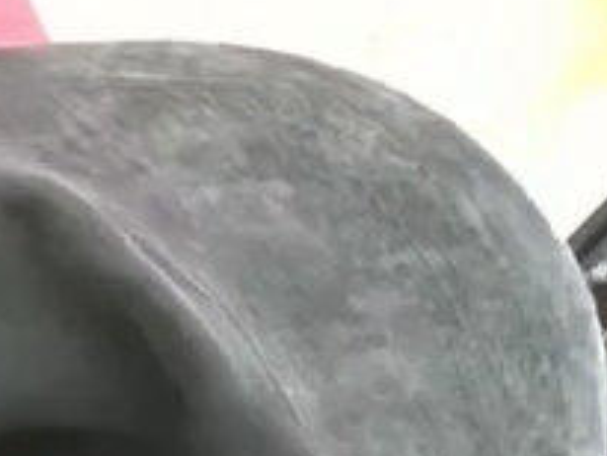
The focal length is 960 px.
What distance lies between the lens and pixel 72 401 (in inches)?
3.87

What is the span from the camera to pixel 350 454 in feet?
0.370

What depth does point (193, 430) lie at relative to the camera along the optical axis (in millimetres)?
96

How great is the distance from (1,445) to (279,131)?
2.09 inches

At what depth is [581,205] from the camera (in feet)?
1.418

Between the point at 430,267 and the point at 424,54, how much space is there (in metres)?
0.250

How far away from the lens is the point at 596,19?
17.87 inches

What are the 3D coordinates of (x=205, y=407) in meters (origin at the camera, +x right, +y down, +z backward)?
(-0.010, 0.018, -0.095)

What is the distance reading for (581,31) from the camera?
1.454 ft

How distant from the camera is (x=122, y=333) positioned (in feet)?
0.310

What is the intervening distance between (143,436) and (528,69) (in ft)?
1.116

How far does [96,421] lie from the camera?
0.099 meters

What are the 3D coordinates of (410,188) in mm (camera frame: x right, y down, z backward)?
(13, -5, -129)

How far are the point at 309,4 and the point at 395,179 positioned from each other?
207mm

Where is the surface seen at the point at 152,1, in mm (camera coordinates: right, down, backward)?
(-44, -64, -278)

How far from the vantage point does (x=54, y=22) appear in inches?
10.02
